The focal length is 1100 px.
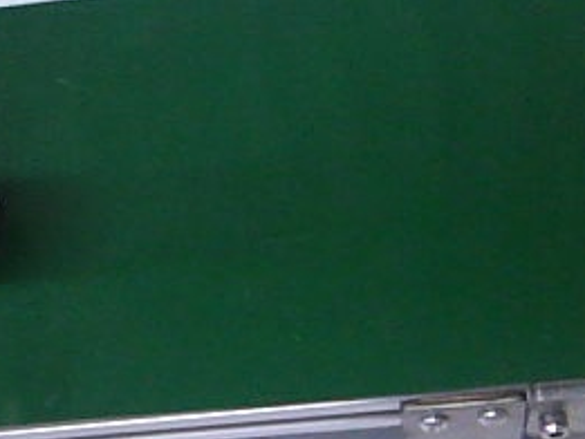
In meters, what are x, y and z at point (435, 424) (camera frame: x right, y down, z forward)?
(0.038, 0.055, 0.291)

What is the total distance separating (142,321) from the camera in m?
0.31

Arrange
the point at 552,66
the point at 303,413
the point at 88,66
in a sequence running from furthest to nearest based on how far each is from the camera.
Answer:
the point at 88,66, the point at 552,66, the point at 303,413

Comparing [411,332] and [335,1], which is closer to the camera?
[411,332]

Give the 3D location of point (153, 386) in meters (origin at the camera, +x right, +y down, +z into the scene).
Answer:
(-0.038, 0.045, 0.296)

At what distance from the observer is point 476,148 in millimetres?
321

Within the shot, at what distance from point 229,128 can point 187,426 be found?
0.09 m

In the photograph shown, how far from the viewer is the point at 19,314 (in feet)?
1.02

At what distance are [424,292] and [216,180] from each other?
0.07 meters

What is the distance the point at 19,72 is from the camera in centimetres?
35.6

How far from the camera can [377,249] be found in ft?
1.01

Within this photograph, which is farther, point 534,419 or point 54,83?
point 54,83

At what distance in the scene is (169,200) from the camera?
12.81 inches

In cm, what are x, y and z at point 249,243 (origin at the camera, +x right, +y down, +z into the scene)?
(-1.2, 0.7, 31.5)

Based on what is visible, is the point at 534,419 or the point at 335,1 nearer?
the point at 534,419

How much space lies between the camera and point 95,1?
0.37 metres

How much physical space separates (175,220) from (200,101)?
4.2 centimetres

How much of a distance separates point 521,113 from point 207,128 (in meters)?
0.09

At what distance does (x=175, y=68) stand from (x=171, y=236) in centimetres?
6.0

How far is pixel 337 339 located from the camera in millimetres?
297

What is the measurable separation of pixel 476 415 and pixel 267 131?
105 millimetres

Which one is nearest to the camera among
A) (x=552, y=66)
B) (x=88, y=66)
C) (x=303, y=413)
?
(x=303, y=413)

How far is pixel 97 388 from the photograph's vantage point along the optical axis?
0.30m
